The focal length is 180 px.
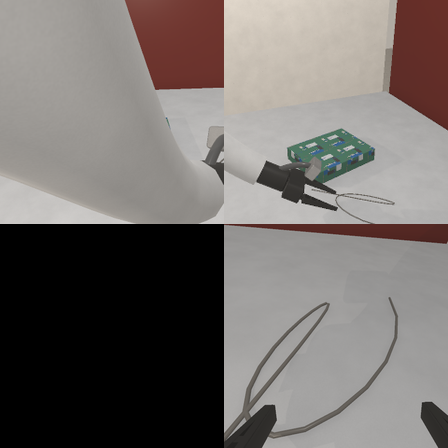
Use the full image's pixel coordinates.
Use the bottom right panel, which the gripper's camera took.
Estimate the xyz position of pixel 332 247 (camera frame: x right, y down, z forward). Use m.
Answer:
(-0.007, -0.211, 0.435)

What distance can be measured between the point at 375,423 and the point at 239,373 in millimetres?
99

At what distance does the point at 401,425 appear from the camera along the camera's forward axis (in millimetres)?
112

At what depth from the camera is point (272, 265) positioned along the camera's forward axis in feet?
0.981

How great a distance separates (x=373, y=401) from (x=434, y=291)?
0.817ft

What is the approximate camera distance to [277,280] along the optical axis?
258 mm

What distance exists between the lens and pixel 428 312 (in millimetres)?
234

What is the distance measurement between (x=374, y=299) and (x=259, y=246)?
269 millimetres

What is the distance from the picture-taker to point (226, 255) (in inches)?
12.07

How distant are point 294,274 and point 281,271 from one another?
2.0 centimetres

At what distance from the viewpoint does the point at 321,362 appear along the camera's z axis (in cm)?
14.8

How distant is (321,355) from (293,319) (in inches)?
2.33

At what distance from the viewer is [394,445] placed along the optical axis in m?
0.103

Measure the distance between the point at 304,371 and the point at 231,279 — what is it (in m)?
0.182

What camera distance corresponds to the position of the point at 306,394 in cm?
12.4

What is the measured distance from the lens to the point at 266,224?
516 millimetres

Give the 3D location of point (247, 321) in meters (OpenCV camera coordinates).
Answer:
(-0.084, -0.014, 0.180)

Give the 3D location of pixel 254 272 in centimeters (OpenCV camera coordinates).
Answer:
(-11.5, -9.0, 26.8)
